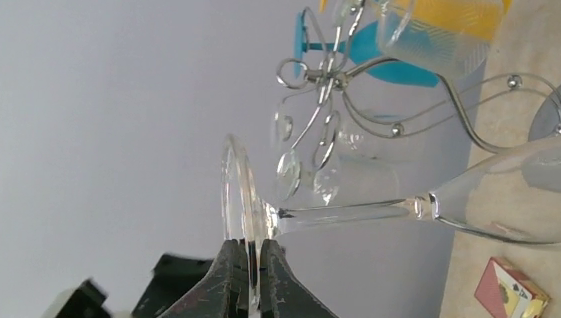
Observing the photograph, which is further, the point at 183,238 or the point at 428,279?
the point at 428,279

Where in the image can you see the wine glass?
(542,192)

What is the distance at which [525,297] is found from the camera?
20.32 inches

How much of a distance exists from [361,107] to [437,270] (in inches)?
12.64

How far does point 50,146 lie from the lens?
0.635 meters

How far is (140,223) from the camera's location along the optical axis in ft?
2.176

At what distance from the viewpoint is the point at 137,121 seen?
0.662 meters

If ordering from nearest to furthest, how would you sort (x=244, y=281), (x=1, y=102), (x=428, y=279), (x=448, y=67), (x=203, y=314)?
(x=203, y=314)
(x=244, y=281)
(x=448, y=67)
(x=1, y=102)
(x=428, y=279)

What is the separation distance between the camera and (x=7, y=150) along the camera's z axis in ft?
2.041

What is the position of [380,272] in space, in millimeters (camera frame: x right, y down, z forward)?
(174, 198, 747)

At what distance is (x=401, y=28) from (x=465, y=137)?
1.671ft

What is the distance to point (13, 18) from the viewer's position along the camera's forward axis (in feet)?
2.048

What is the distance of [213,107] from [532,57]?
1.520 ft

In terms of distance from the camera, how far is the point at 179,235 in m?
0.676

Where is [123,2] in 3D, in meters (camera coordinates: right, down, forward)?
(-0.236, -0.234, 0.656)

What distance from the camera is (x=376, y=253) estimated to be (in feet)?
2.443

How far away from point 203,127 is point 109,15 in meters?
0.216

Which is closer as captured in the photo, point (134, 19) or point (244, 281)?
point (244, 281)
